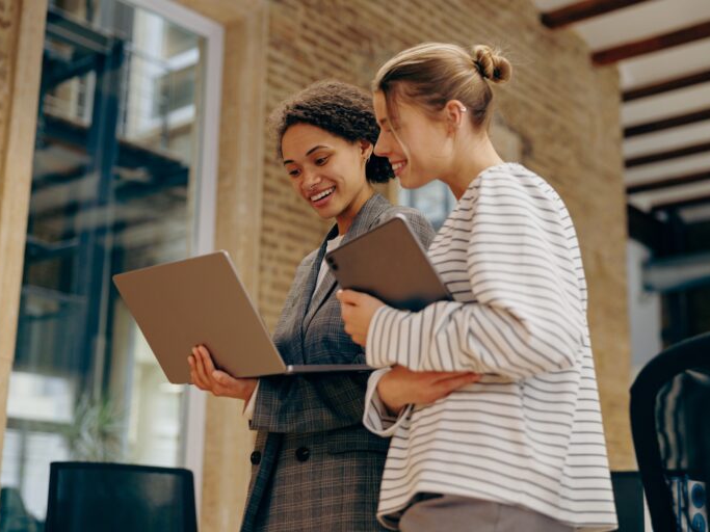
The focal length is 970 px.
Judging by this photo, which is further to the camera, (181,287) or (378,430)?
(181,287)

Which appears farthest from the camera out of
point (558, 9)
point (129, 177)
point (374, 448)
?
point (558, 9)

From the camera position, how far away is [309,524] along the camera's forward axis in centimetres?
180

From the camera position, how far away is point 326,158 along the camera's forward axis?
207 centimetres

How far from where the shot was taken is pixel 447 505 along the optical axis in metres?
1.38

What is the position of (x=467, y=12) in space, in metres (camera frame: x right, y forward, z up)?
(0.77, 6.72, 1.75)

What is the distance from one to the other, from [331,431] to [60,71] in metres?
3.18

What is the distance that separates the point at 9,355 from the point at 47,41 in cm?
153

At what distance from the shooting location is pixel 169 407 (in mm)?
4681

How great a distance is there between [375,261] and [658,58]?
7564 millimetres

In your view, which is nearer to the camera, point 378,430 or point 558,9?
point 378,430

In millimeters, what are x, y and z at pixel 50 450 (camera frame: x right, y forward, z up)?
(-1353, 4352, -820)

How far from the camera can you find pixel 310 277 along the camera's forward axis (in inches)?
80.8

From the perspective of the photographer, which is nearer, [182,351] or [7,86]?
[182,351]

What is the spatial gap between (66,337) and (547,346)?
3546 millimetres

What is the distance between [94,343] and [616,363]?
4465mm

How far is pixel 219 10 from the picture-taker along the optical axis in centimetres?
492

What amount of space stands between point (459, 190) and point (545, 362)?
0.39 metres

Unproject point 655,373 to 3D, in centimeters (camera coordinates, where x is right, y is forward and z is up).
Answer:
(36, 117, -13)

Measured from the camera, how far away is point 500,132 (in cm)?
678

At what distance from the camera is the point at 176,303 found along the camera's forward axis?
6.25 ft

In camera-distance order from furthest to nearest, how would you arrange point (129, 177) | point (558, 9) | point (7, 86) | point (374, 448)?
point (558, 9) > point (129, 177) > point (7, 86) > point (374, 448)

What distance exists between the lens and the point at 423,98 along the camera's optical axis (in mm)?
1598
